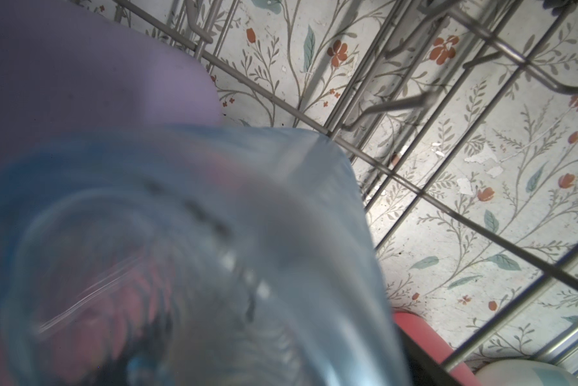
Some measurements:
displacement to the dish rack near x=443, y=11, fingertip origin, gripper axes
right: 126mm, up: 125mm and forward: 126mm
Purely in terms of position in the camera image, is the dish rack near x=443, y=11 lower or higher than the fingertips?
higher
